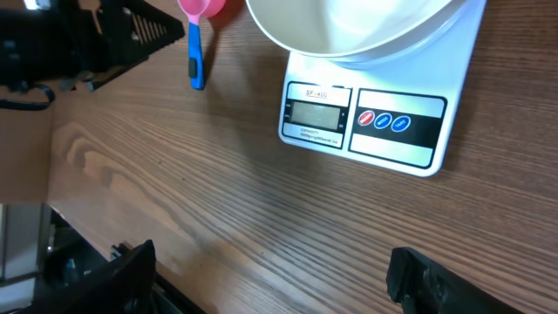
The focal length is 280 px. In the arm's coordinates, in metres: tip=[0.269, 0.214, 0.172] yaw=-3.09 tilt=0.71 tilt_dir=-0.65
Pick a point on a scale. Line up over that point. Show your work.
Scale: at (370, 116)
Where the gripper would land: (392, 197)
Offset right in the image: about -0.012 m
Offset up in the image: about 0.070 m
Image right, in the arm's axes = (cos(yaw), sin(yaw)) = (cos(-3.09), sin(-3.09)) = (-0.999, -0.052)
Image up, in the arm's axes = (-sin(yaw), cos(yaw)) = (0.052, -0.999)
Move = offset right * image right + offset up * image up = -0.012 * (-0.999, -0.052) + 0.070 * (0.052, -0.999) = (0.016, -0.069) m
Goal = tip + move = (0.269, 0.214) + (0.016, -0.069) = (0.285, 0.145) m
Length of the move = sqrt(0.016^2 + (-0.069)^2) = 0.071 m
Lined up before moving (within 0.02 m)? 0.071 >= 0.02, so no
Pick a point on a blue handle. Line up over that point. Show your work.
Blue handle: at (194, 38)
Where the gripper would land: (392, 197)
Offset right in the image: about -0.234 m
Offset up in the image: about 0.187 m
Image right, in the arm's axes = (cos(yaw), sin(yaw)) = (cos(-3.09), sin(-3.09)) = (-0.999, -0.052)
Image up, in the arm's axes = (-sin(yaw), cos(yaw)) = (0.052, -0.999)
Move = offset right * image right + offset up * image up = -0.234 * (-0.999, -0.052) + 0.187 * (0.052, -0.999) = (0.243, -0.175) m
Goal = tip + move = (0.269, 0.214) + (0.243, -0.175) = (0.512, 0.039) m
Length of the move = sqrt(0.243^2 + (-0.175)^2) = 0.299 m
Lined up before moving (within 0.02 m)? 0.299 >= 0.02, so no
